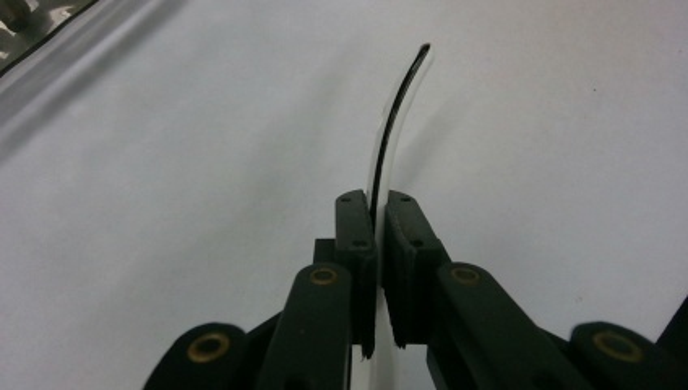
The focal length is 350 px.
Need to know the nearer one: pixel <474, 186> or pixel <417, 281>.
pixel <417, 281>
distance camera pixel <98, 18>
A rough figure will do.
approx. 143 mm
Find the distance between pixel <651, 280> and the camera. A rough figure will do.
approx. 146 mm
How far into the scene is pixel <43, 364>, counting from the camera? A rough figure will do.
approx. 123 mm
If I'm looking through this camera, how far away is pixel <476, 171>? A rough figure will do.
approx. 147 mm
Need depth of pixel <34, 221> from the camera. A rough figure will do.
approx. 130 mm
